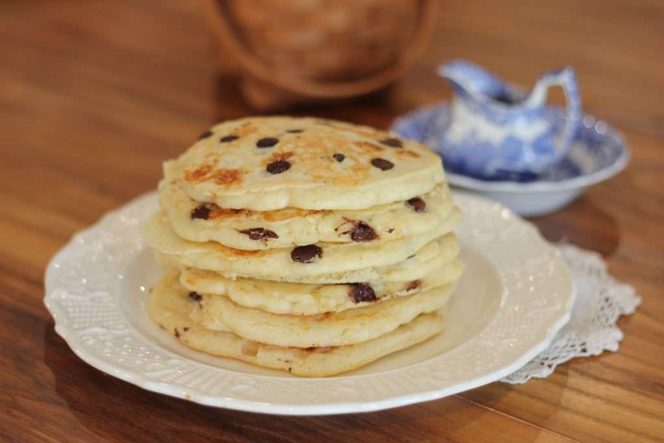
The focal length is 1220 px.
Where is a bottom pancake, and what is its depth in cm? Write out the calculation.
Location: (278, 355)
Endpoints: (150, 315), (439, 331)
Span in pixels = √((439 − 150)² + (331 − 315)²) = 289 px
Real span ≈ 12.0 cm
Depth = focal length × real span / span in pixels = 1220 × 12.0 / 289 = 50.7 cm
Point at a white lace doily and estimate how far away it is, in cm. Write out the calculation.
Location: (584, 316)
Endpoints: (523, 383), (609, 275)
Span in pixels = √((609 − 523)² + (383 − 275)²) = 138 px
Real span ≈ 6.4 cm
Depth = focal length × real span / span in pixels = 1220 × 6.4 / 138 = 56.6 cm
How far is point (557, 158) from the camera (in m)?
0.710
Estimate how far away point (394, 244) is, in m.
0.503
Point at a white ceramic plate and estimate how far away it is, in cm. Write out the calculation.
Location: (431, 368)
Endpoints: (56, 325), (566, 321)
Span in pixels = √((566 − 56)² + (325 − 321)²) = 510 px
Real span ≈ 21.6 cm
Depth = focal length × real span / span in pixels = 1220 × 21.6 / 510 = 51.7 cm
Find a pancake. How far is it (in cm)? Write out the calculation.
Location: (288, 258)
Endpoints: (150, 245), (450, 234)
Span in pixels = √((450 − 150)² + (245 − 234)²) = 300 px
Real span ≈ 12.1 cm
Depth = focal length × real span / span in pixels = 1220 × 12.1 / 300 = 49.2 cm
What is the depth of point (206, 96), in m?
0.853
